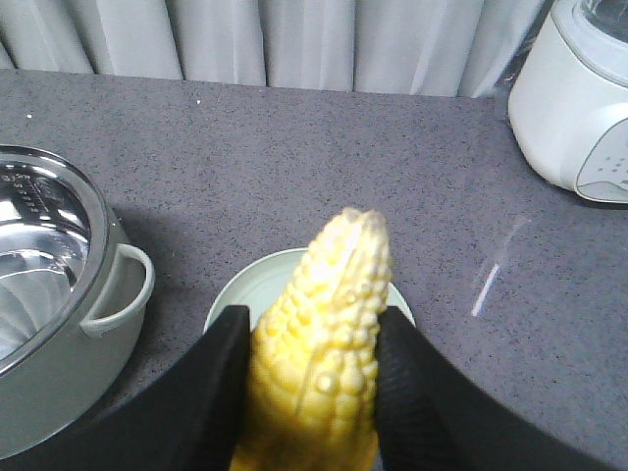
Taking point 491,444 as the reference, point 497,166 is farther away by 0.570 m.
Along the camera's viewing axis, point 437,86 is 0.717 m out.
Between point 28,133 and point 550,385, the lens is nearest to point 550,385.
